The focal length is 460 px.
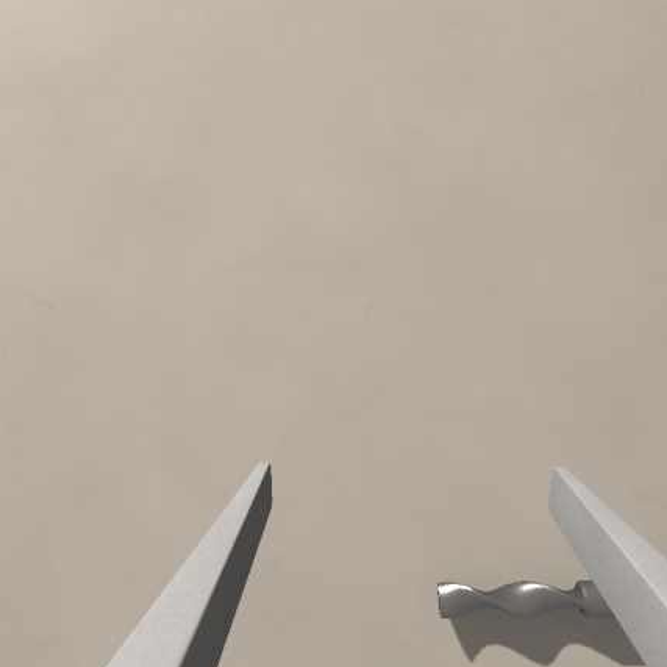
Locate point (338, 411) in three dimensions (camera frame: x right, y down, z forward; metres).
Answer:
(0.002, 0.026, 0.150)

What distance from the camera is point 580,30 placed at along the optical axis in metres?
0.18

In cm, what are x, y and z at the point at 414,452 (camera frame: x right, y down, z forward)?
(2.6, 3.8, 14.4)

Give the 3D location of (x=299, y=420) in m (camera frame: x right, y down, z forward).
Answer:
(-0.011, 0.029, 0.150)

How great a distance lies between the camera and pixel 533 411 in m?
0.14

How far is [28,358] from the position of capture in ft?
0.54

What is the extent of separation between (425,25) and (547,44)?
0.164ft

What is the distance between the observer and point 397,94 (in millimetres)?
178

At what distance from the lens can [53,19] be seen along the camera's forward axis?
20.4 cm

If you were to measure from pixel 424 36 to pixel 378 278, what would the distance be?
108 millimetres

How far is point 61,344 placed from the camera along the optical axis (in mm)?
166

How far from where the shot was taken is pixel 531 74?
174 mm

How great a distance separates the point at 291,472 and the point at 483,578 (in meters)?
0.07

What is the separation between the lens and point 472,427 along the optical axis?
0.14 metres

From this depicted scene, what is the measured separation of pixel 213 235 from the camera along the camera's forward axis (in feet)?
0.56
